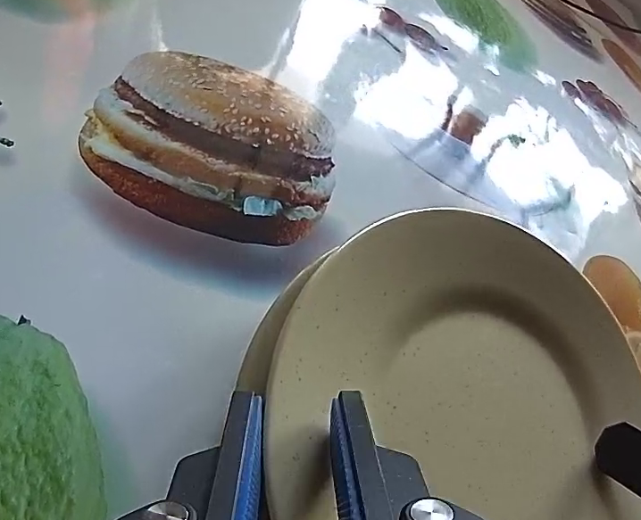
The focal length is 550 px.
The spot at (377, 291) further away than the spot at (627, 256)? No
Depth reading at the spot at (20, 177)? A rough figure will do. 158 millimetres
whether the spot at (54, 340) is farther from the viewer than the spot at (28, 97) No
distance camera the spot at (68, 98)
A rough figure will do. 179 millimetres
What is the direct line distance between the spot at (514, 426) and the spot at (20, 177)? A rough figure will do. 173 millimetres
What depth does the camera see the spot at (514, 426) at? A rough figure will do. 151 millimetres
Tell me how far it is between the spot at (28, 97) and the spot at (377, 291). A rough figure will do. 141 millimetres
